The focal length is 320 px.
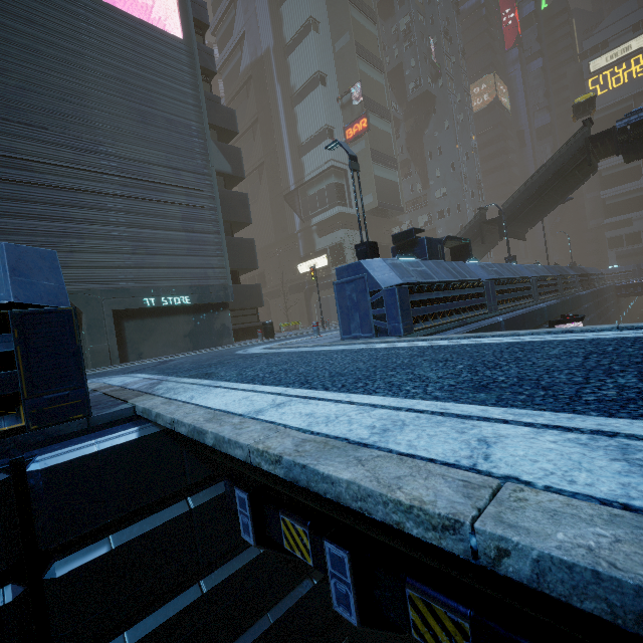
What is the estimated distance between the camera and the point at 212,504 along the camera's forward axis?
12.2 ft

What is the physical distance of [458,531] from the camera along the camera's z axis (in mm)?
958

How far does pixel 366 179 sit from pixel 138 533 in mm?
38080

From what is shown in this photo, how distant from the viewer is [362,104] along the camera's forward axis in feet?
116

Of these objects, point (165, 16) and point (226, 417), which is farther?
point (165, 16)

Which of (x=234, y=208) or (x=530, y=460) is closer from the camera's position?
(x=530, y=460)

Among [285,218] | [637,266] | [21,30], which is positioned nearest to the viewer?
[21,30]

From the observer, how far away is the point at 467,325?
998 centimetres

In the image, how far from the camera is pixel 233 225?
69.1 ft

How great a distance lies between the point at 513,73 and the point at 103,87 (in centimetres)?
8802

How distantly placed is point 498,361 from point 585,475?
86.9 inches

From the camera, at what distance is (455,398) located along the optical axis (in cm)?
219

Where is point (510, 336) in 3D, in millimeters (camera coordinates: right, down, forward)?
(2966, 228, 5035)

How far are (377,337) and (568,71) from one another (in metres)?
100

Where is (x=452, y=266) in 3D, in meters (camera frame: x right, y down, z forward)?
(4.37, -1.83, 10.72)

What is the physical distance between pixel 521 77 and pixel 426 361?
307 ft

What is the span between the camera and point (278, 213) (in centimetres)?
4309

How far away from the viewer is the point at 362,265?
8.14 metres

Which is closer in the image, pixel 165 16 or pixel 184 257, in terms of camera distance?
pixel 184 257

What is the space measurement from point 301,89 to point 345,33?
7206 mm

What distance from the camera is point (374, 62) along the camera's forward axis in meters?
38.0

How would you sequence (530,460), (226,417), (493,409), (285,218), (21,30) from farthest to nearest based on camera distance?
1. (285,218)
2. (21,30)
3. (226,417)
4. (493,409)
5. (530,460)

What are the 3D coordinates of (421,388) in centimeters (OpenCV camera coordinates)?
(80, 54, 258)
